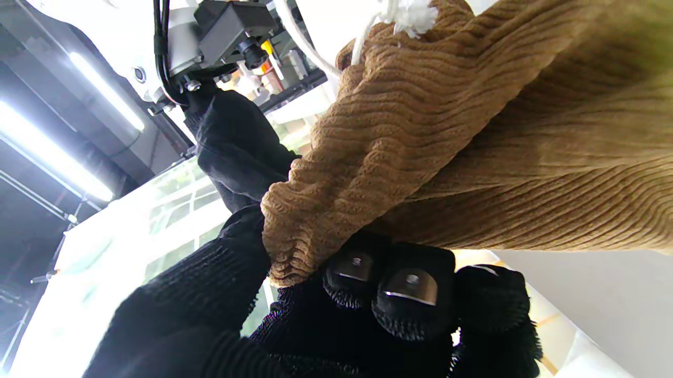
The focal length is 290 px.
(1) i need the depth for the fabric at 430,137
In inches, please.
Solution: 3.4
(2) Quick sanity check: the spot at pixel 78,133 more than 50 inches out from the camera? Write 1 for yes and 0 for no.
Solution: 1
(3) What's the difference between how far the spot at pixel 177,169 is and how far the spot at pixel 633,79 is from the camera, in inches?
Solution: 45.1
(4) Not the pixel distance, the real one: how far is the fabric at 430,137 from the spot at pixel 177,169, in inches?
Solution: 52.0
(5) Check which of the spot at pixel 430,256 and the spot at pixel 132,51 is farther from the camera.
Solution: spot at pixel 132,51
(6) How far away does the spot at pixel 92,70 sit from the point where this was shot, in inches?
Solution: 116.0
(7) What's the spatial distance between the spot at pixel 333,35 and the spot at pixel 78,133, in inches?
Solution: 135.6
